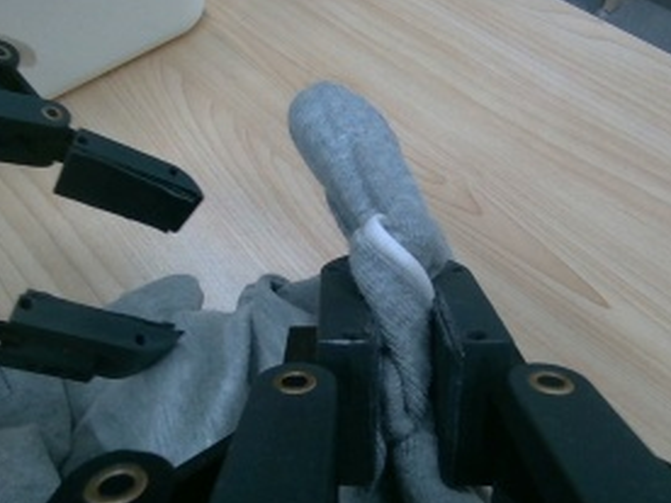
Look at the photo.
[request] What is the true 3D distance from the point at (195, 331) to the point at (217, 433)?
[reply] 3.2 cm.
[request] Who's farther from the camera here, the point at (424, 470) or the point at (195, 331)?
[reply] The point at (195, 331).
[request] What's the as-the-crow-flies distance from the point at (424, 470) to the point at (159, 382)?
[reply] 10.5 cm.
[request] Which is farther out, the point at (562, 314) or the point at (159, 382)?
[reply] The point at (562, 314).
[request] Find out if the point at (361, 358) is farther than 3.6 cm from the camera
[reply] Yes.
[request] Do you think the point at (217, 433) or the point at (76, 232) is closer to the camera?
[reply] The point at (217, 433).
